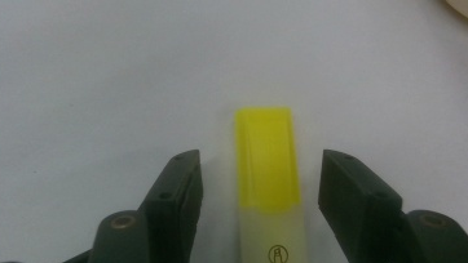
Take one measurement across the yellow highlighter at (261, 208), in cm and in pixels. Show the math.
True span: about 2.3 cm
Edges: (239, 209), (300, 207)
Span in the image = sqrt((300 - 239)^2 + (209 - 207)^2) = 61 px
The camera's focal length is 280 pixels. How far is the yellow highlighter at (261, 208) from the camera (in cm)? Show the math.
Distance from the camera = focal length * true span / span in the image = 280 * 2.3 / 61 = 10.6 cm
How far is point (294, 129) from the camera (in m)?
0.127
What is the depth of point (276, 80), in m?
0.131
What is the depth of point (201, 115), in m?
0.124
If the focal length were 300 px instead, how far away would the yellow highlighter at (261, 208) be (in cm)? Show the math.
Distance from the camera = focal length * true span / span in the image = 300 * 2.3 / 61 = 11.3 cm
